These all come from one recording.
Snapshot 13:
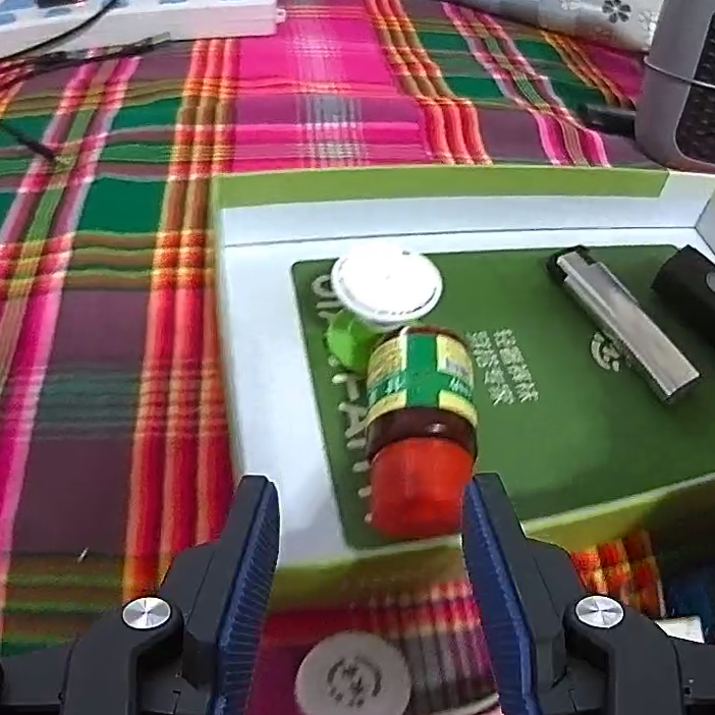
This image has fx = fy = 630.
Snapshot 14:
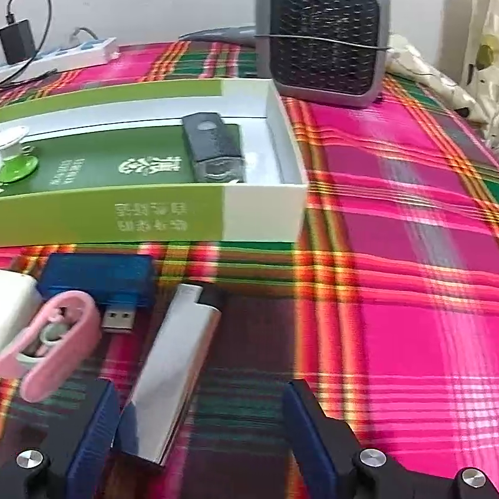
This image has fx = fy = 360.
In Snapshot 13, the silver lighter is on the right.
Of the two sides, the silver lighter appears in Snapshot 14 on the left.
